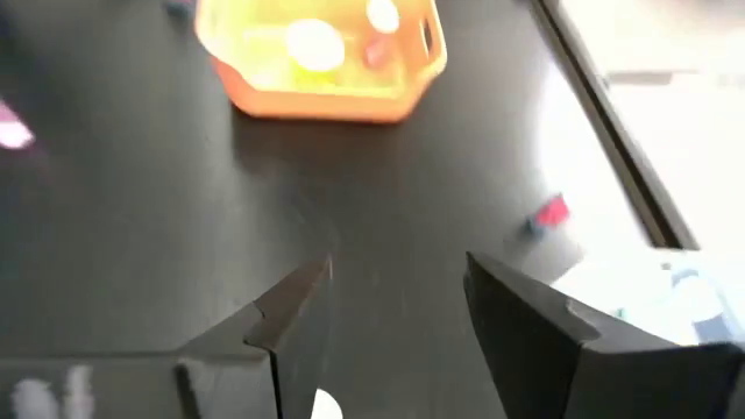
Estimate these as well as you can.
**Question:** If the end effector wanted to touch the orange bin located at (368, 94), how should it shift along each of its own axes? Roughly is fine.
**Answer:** Left 1 cm, up 3 cm, forward 25 cm.

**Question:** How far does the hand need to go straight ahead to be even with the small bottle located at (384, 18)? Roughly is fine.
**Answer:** 30 cm.

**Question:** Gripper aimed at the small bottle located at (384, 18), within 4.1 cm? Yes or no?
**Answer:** No.

